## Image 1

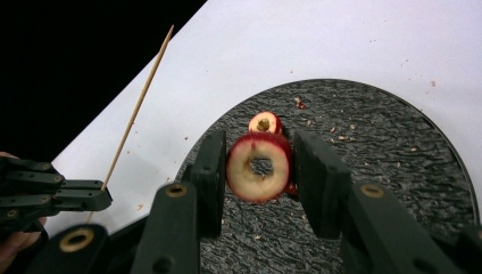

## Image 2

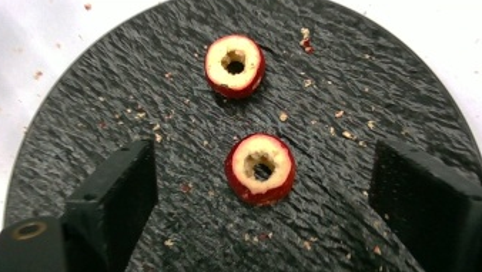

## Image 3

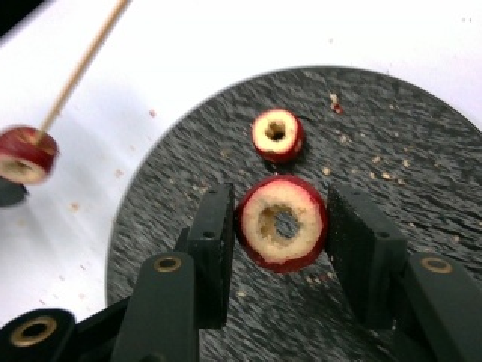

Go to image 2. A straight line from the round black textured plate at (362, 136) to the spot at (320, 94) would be 0.03 m long.
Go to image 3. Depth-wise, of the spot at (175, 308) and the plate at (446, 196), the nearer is the spot at (175, 308).
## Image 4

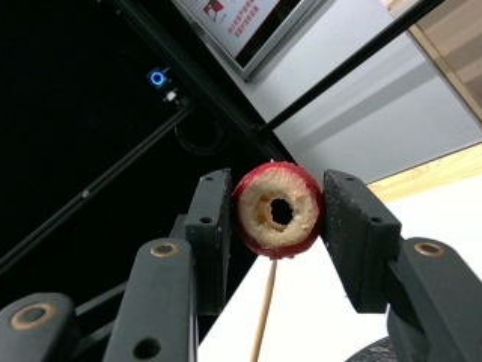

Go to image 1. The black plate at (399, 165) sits 0.16 m from the camera.
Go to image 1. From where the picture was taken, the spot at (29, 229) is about 0.23 m away.
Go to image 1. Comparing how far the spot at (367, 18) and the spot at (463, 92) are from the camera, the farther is the spot at (367, 18).
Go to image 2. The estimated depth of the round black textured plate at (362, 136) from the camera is 0.15 m.
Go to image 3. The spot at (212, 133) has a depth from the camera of 0.21 m.
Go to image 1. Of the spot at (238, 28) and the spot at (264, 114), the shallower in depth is the spot at (264, 114).
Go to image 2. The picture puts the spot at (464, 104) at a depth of 0.16 m.
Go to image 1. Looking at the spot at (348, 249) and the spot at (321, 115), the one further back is the spot at (321, 115).
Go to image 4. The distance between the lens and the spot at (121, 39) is 1.53 m.
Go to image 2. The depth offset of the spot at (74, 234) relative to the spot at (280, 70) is -0.09 m.
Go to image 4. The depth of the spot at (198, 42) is 1.52 m.
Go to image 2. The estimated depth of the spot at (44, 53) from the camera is 0.19 m.
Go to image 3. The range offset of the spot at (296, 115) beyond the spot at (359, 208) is 0.12 m.
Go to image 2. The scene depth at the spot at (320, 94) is 0.15 m.
